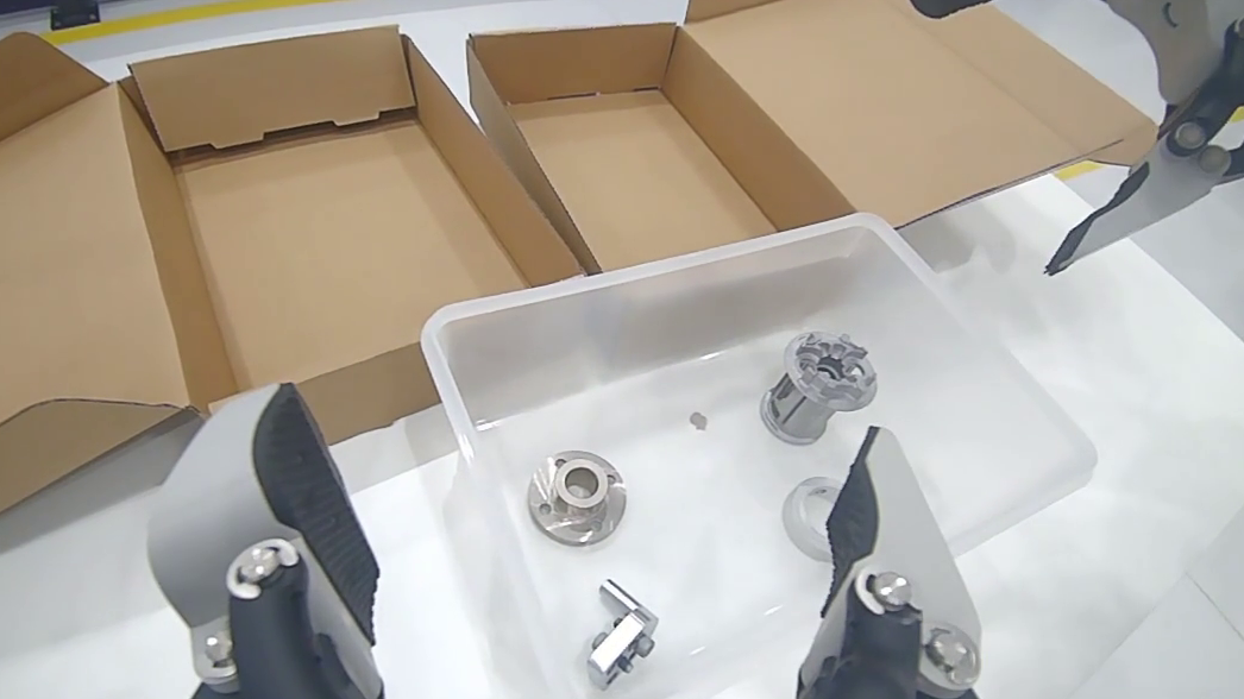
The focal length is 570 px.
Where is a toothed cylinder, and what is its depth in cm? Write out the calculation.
Location: (818, 384)
Endpoints: (761, 419), (863, 348)
Apparent span = √((863 - 761)² + (419 - 348)²) = 124 px
Actual span ≈ 7.5 cm
Distance = focal length × actual span / apparent span = 570 × 7.5 / 124 = 34.5 cm
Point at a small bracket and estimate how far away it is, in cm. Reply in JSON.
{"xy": [619, 647], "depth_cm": 27.6}
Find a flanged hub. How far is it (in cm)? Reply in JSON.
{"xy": [578, 497], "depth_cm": 33.3}
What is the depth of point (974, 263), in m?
0.495
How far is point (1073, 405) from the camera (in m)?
0.418
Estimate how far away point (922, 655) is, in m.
0.079
